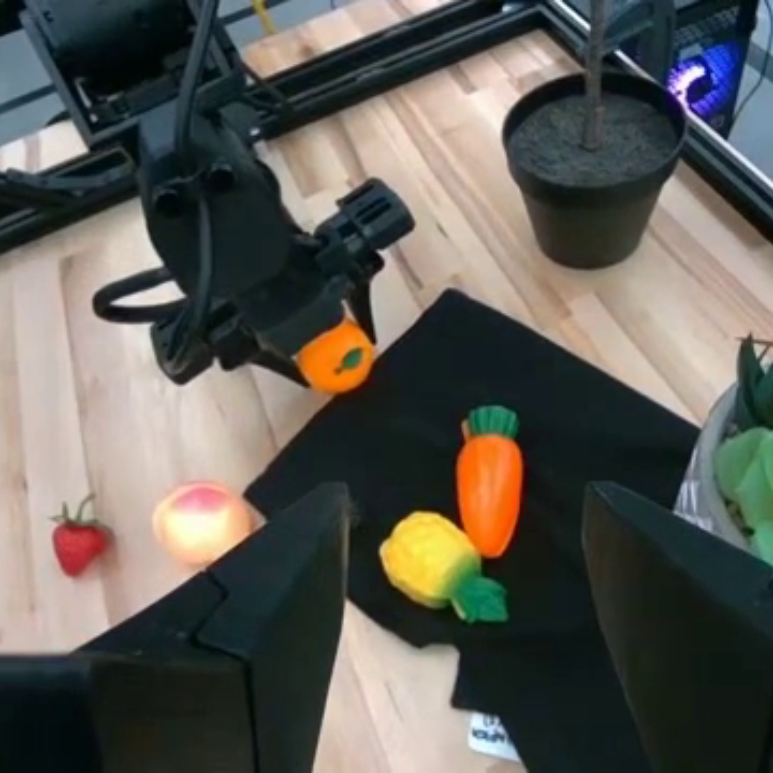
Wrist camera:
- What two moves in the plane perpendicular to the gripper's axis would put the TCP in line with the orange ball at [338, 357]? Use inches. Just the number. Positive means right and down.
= (-2.3, 3.2)
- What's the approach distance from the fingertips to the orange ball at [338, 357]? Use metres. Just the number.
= 0.332
